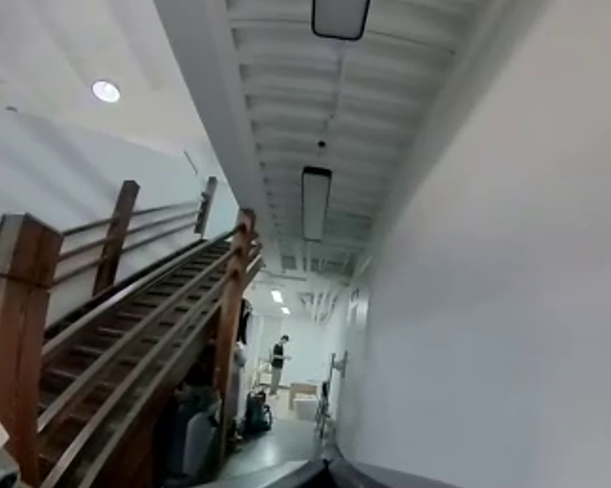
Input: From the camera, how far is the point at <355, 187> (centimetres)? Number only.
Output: 264.6
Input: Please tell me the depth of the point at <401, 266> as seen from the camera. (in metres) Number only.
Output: 1.811
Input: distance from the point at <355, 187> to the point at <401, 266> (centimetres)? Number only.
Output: 107.5
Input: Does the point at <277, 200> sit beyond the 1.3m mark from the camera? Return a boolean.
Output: True
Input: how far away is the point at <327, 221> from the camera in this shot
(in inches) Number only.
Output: 134.0
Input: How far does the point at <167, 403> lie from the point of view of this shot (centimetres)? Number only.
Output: 160.7
